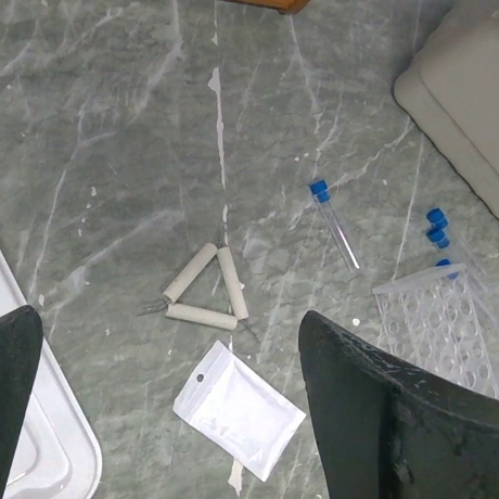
**How far laterally do the gripper fingers have to travel to be aligned with the triangle at (206, 288) in centimeters? Tell me briefly.**
That's 1.9 cm right.

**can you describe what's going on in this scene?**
a gripper with two dark fingers is looking down at a grey-green marbled surface with pale streaks and specks. three off-white cylinders with thin wire-like ends are laid out in a triangle, with a white pouch just below them. there are also clear capped tubes and a clear tray with round wells on the right, plus part of a white tray on the left.

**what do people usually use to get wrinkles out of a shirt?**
an iron or a steamer

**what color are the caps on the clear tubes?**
blue

**Estimate how far the blue-capped tube at (334, 222) sits to the left or right of the gripper tips. Use centimeters. Tell me briefly.**
12.9 cm right, approximately.

**My fingers vs the white packet at (239, 410): how far apart, left to right in centimeters? Tell me briefly.**
Roughly 4.3 cm right.

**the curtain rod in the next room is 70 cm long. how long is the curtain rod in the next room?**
70 cm

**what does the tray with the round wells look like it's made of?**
it looks like it's made of clear plastic.

